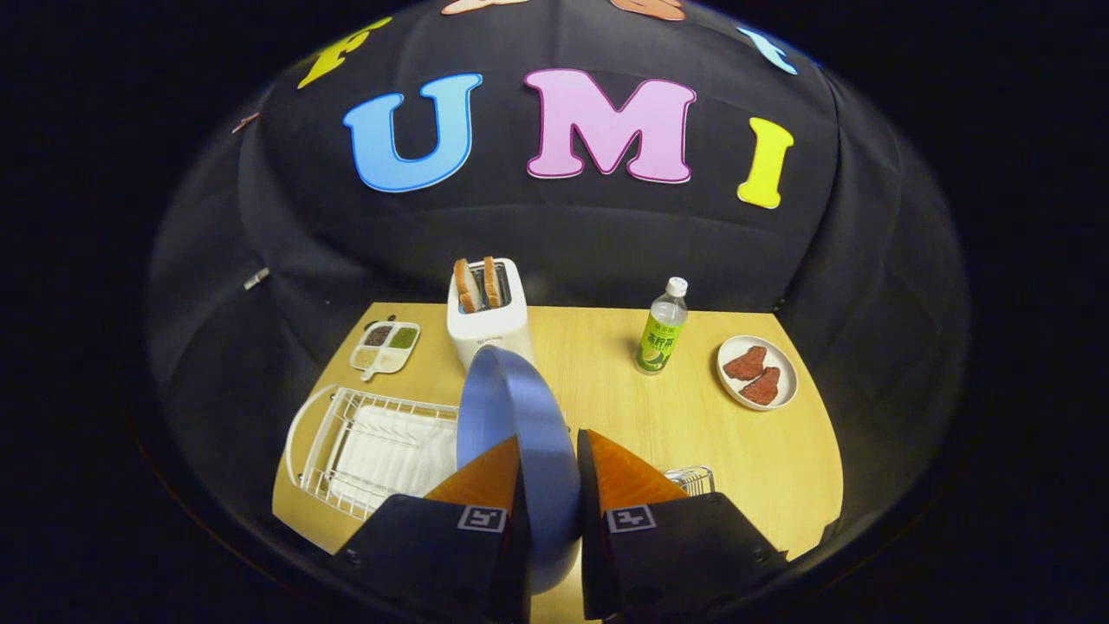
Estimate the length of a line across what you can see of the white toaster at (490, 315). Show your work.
Real size: about 11.6 cm
Endpoints: (446, 322), (526, 310)
Size in the image = sqrt((526 - 446)^2 + (322 - 310)^2) = 81 px
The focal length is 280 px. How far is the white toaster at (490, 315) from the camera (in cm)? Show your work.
Depth = focal length * real size / size in the image = 280 * 11.6 / 81 = 40.1 cm
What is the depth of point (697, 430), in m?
0.398
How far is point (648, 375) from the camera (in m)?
0.493
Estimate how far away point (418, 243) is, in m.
0.582
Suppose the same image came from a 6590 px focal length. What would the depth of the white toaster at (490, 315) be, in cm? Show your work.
Depth = focal length * real size / size in the image = 6590 * 11.6 / 81 = 943.8 cm
